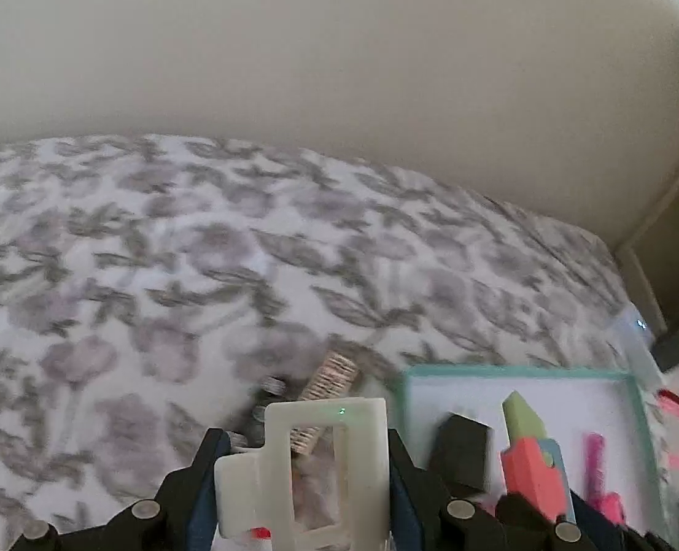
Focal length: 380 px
the point at [181, 305] z distance from camera = 28.5 cm.
line length the point at [283, 307] to the point at [292, 280] = 2.9 cm.
the point at [292, 280] camera depth = 32.2 cm.
the point at [283, 307] range from camera = 30.4 cm.
the point at [406, 464] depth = 9.1 cm.
depth reading for the point at [179, 208] = 35.5 cm.
closest to lens, the point at [374, 59] or the point at [597, 523] = The point at [597, 523].
true distance the point at [406, 464] to the point at [597, 523] = 13.3 cm.
